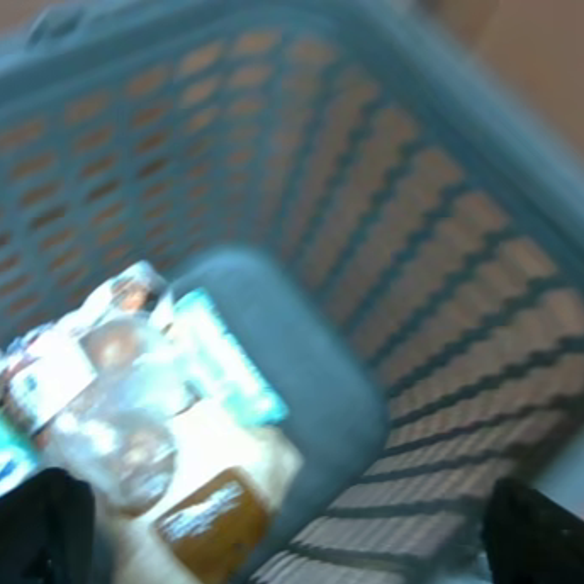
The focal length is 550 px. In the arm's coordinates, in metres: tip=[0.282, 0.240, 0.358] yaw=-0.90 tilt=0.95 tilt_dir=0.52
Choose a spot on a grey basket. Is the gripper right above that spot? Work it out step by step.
Grey basket: pixel (163, 129)
Where the gripper would land: (184, 566)
Offset right in the image ≈ -0.041 m
Offset up in the image ≈ 0.230 m
Image right, in the arm's axes = (cos(yaw), sin(yaw)) = (cos(-0.90), sin(-0.90)) = (0.622, -0.783)
Image up, in the arm's axes = (-sin(yaw), cos(yaw)) = (0.783, 0.622)
Move = offset right · image right + offset up · image up = -0.041 · (0.622, -0.783) + 0.230 · (0.783, 0.622) = (0.155, 0.175) m
Target = tip + move = (0.282, 0.240) + (0.155, 0.175) = (0.437, 0.415) m
Length of the move = √(0.155² + 0.175²) = 0.234 m
Lined up (within 0.02 m)? 0.234 ≥ 0.02, so no
